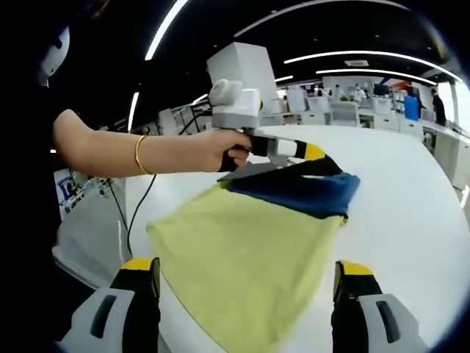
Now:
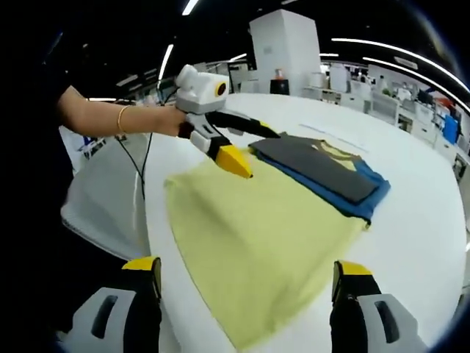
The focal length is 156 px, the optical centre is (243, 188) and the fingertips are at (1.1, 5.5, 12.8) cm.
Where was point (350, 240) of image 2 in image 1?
[330, 238]
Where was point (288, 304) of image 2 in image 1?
[286, 312]
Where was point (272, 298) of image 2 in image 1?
[268, 311]
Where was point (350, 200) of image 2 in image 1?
[322, 203]
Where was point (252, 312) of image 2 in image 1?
[250, 328]
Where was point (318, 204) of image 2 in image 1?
[292, 215]
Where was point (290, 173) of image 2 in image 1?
[260, 197]
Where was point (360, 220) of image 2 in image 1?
[336, 217]
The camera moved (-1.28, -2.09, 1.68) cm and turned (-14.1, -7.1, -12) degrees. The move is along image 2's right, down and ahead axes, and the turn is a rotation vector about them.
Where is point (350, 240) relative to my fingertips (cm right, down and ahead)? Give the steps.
Match in image 1: (330, 238)
Lens distortion: significant, but it mostly cancels in the depth
With the camera's turn undone = (330, 238) rotated by (14.1, 7.1, 12) degrees = (342, 219)
Parallax in y = 219 − 240 = -21 px
Pixels from centre = 219 − 188 = 31 px
Depth = (focal length × move down − pixels from centre × move ahead) / parallax = (156 × (-2.09) − 31 × 1.68) / (-21) = (-326.04 − 52.08) / (-21) = -378.12 / (-21) = 18.0 cm
Right of the camera ≈ 15.6 cm
Down from the camera ≈ 7.5 cm
From the fingertips = (right, down, depth) − fingertips = (15.6, 7.5, 18.0) − (1.1, 5.5, 12.8) = (14.5, 2.0, 5.2) cm
Between the fingers? no
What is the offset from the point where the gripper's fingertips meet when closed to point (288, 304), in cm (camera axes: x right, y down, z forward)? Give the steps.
Match in image 1: (286, 312)
Lens distortion: significant, but it mostly cancels in the depth
With the camera's turn undone = (286, 312) rotated by (14.1, 7.1, 12) degrees = (279, 268)
Parallax in y = 268 − 304 = -36 px
Pixels from centre = 268 − 188 = 80 px
Depth = (focal length × move down − pixels from centre × move ahead) / parallax = (156 × (-2.09) − 80 × 1.68) / (-36) = (-326.04 − 134.4) / (-36) = -460.44 / (-36) = 12.8 cm
Right of the camera ≈ 4.8 cm
Down from the camera ≈ 12.4 cm
From the fingertips = (right, down, depth) − fingertips = (4.8, 12.4, 12.8) − (1.1, 5.5, 12.8) = (3.7, 6.9, 0.0) cm
Between the fingers? no
